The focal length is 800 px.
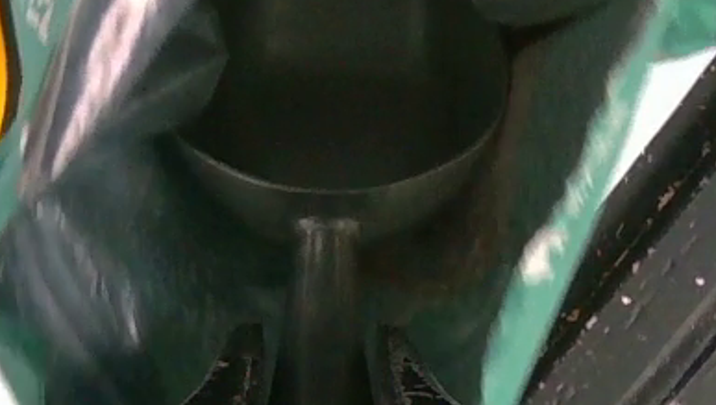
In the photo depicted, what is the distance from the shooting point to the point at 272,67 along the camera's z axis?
0.682 ft

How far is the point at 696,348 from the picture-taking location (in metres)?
0.418

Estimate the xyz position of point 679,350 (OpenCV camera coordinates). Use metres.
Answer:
(0.170, 0.078, 0.419)

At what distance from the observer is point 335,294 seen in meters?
0.151

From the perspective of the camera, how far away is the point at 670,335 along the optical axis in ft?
1.373

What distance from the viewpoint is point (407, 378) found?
11.1cm

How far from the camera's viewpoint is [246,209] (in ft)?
0.561

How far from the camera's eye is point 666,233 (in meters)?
0.413

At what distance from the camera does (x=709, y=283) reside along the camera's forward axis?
414 millimetres

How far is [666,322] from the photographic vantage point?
41.8 centimetres
